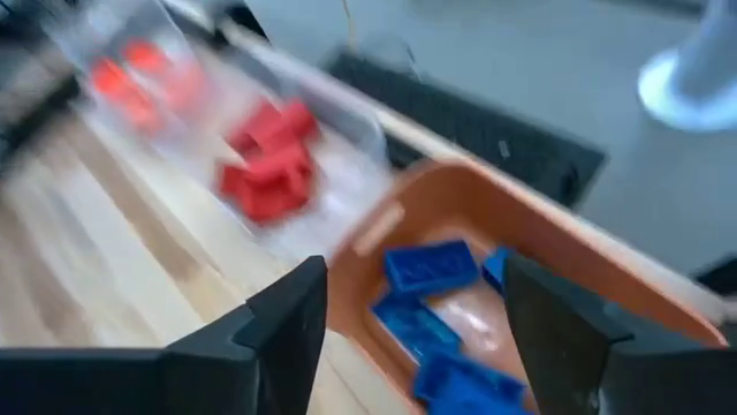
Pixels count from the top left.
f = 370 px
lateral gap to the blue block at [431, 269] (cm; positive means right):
3.0
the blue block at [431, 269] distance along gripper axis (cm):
14.0
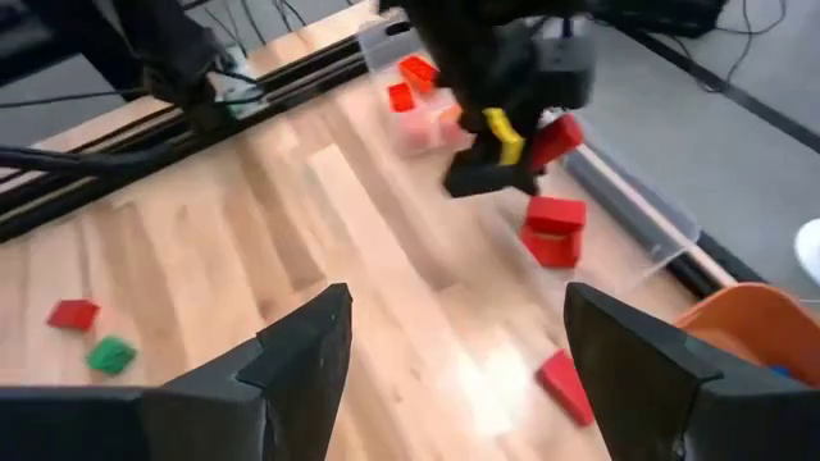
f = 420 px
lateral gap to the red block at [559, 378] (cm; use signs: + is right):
11.6
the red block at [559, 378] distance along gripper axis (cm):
20.4
